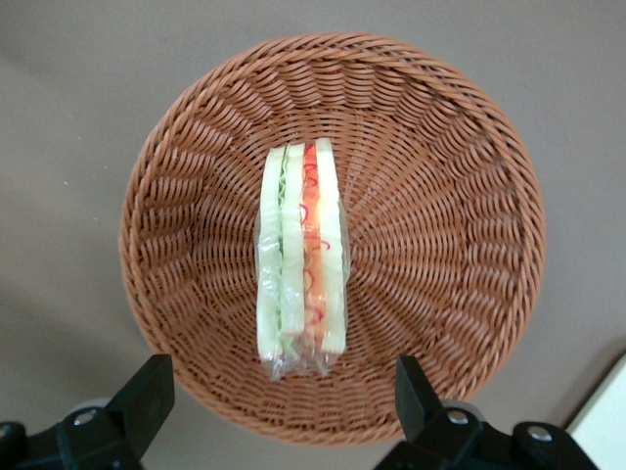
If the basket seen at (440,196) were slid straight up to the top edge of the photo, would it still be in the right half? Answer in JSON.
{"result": "yes"}
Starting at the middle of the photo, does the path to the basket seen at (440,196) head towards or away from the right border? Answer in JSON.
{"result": "towards"}
